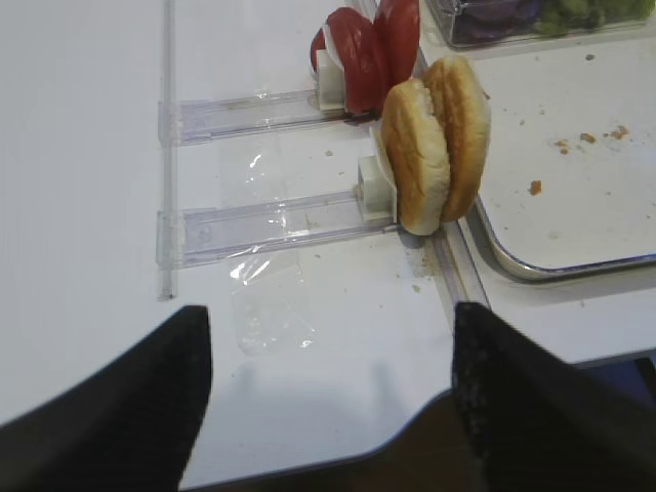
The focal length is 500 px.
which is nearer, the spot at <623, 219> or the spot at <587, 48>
The spot at <623, 219>
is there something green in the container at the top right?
yes, there's something green in it.
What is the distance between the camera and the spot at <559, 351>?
281 millimetres
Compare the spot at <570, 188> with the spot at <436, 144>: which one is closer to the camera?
The spot at <436, 144>
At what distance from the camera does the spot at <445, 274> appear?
308 millimetres
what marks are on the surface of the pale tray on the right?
scattered brown crumbs or specks
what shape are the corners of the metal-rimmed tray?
rounded
